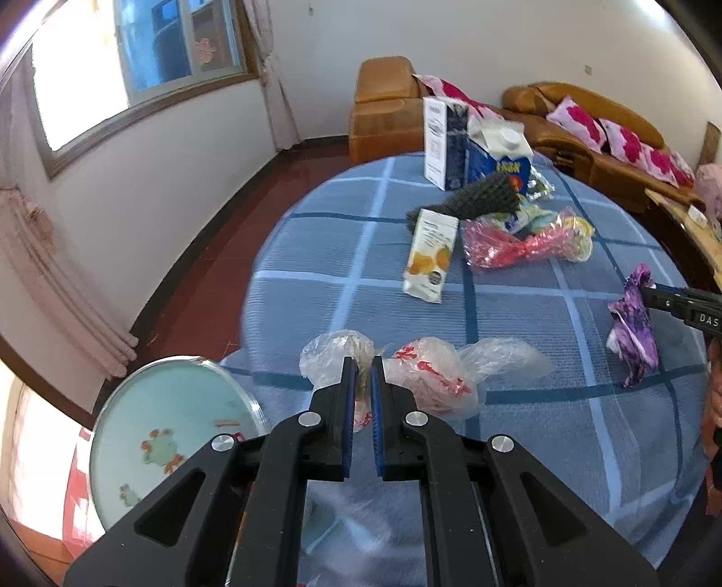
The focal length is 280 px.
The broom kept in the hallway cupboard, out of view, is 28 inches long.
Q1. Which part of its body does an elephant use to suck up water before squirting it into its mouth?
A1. An elephant uses its trunk to suck up water.

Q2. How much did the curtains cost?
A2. The photo can't show what the curtains cost, so I can't tell.

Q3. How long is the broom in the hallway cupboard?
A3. 28 inches.

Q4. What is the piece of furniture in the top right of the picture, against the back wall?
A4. It is a brown leather-look sofa.

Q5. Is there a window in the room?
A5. Yes, there is a window in the wall on the left.

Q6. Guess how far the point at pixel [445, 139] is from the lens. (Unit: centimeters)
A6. About 31.5 cm

